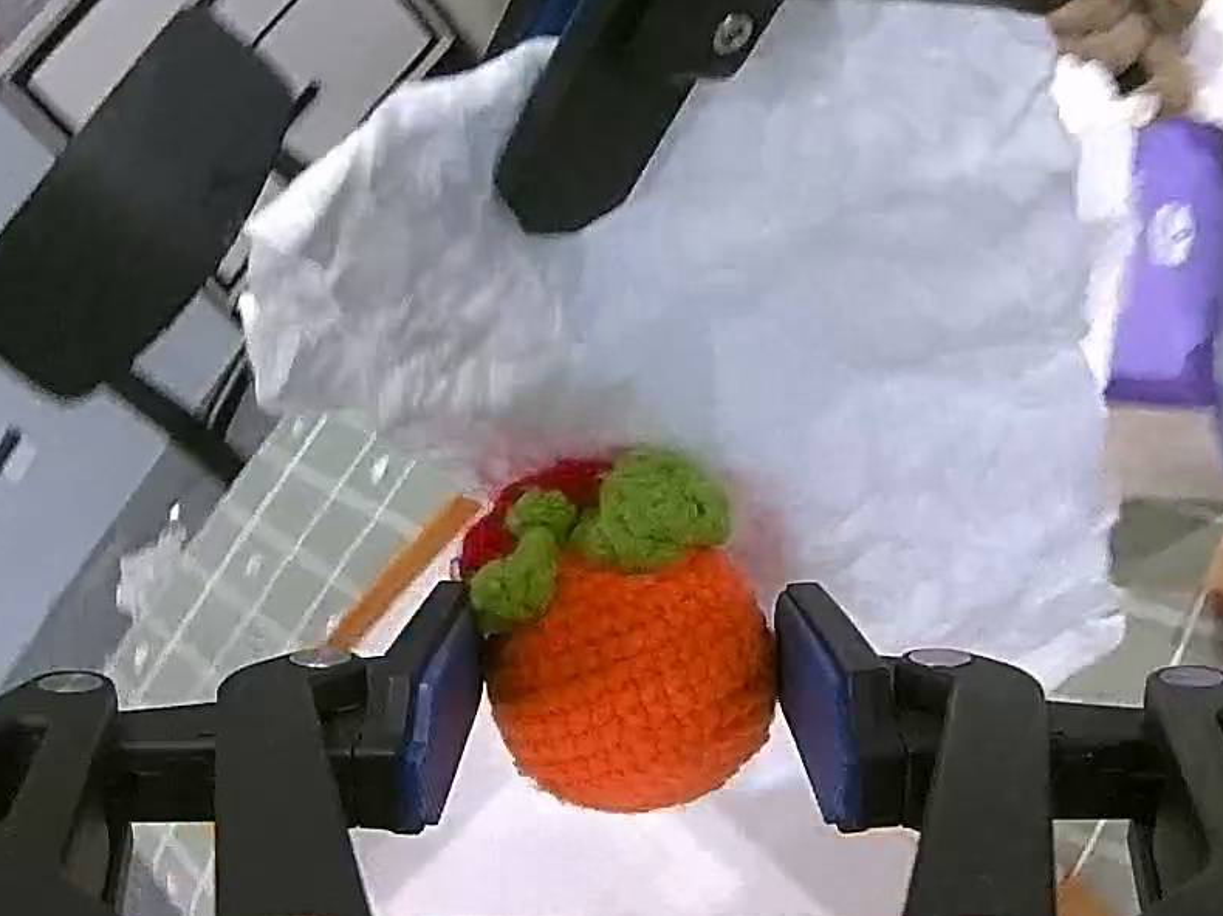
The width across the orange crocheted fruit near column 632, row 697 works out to 34 millimeters.
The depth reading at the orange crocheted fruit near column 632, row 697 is 128 millimeters.
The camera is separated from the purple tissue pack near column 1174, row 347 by 353 millimeters.
